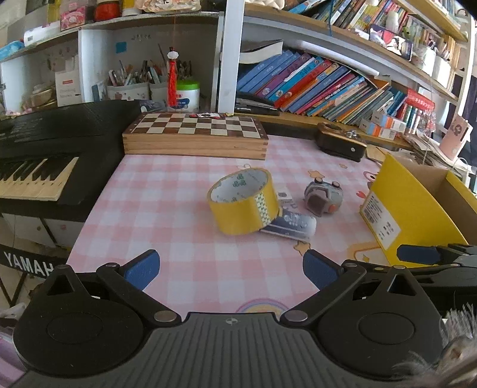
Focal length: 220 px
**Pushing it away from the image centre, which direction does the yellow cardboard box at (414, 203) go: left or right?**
right

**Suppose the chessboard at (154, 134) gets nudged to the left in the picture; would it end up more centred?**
no

